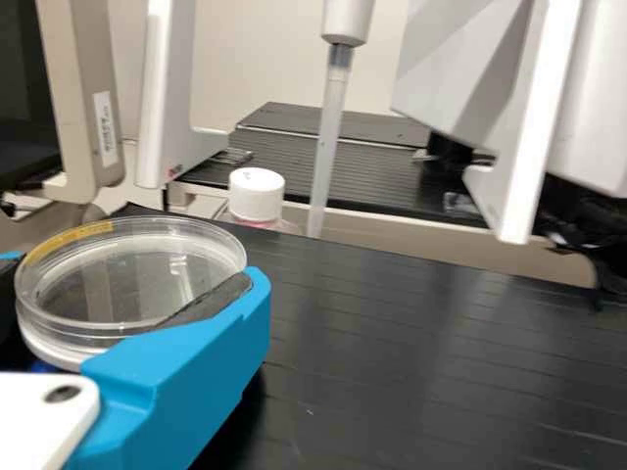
[request] In three-dimensional space, how far apart are the surface at (x=409, y=140) and the white screw cap located at (x=256, y=194)? Roughly is fine. Spell it out.
[reply] thirty-nine centimetres
[request] How far is it from the surface at (x=606, y=70) over to the surface at (x=27, y=219)? Roughly is fine. Spell it out.
[reply] forty-two centimetres
[request] What is the direct line distance between the surface at (x=168, y=87) and the surface at (x=504, y=229)? Roughly is fine. Spell it out.
[reply] twenty-seven centimetres
[request] Would you say the surface at (x=504, y=229) is behind the surface at (x=350, y=264), depth-wise, from the camera's view?
[reply] yes
